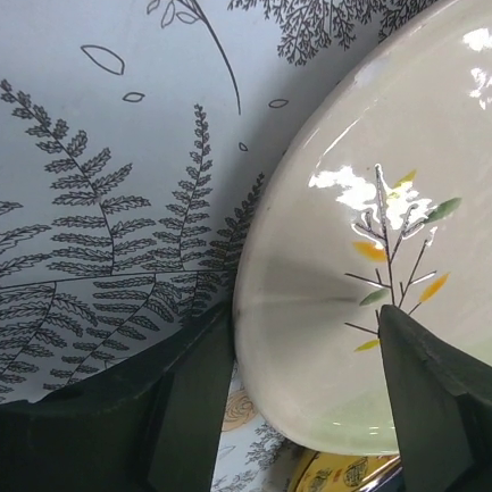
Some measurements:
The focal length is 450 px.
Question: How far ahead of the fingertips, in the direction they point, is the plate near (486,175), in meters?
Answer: Around 0.041 m to go.

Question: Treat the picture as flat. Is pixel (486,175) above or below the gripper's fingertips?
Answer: In the picture, pixel (486,175) is above the gripper's fingertips.

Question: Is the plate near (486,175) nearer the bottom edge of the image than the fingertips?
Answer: No.

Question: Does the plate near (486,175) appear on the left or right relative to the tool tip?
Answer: Right for the plate near (486,175).

